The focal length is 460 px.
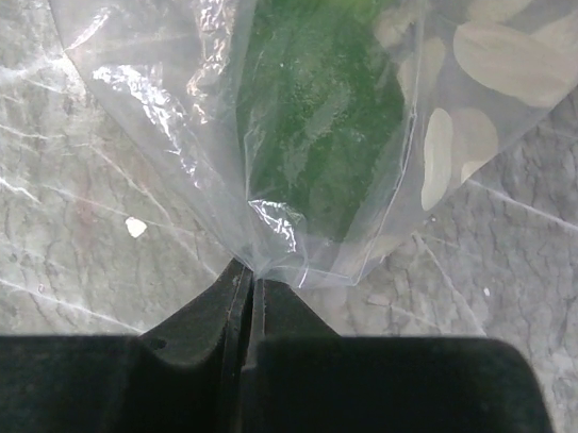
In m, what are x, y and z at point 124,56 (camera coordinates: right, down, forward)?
(-0.075, -0.072, 0.204)

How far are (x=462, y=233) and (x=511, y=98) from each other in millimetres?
72

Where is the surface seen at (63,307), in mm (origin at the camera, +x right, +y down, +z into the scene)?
(-110, 45, 222)

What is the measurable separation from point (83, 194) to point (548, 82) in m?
0.236

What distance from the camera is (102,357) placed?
0.033m

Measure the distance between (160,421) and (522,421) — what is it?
0.100 feet

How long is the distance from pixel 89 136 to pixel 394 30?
5.90 inches

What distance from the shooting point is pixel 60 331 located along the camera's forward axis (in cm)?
22.3

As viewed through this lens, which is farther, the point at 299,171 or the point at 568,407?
the point at 568,407

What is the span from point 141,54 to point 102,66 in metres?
0.020

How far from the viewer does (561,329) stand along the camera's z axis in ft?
0.825

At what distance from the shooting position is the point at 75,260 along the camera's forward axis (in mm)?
221

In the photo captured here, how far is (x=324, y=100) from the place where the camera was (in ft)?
0.609

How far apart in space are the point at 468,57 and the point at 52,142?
20.4 cm

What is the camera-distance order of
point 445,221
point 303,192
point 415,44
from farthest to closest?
1. point 445,221
2. point 415,44
3. point 303,192

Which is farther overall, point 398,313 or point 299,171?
point 398,313

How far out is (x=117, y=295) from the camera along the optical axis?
0.736ft

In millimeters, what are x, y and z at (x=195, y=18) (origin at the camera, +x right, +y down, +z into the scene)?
(-41, -85, 195)

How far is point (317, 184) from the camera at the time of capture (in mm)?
180

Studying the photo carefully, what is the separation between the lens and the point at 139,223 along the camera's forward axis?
22.3cm

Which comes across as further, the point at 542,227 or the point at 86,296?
the point at 542,227

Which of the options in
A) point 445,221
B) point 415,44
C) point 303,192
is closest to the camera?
point 303,192

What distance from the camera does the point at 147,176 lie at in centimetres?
22.1
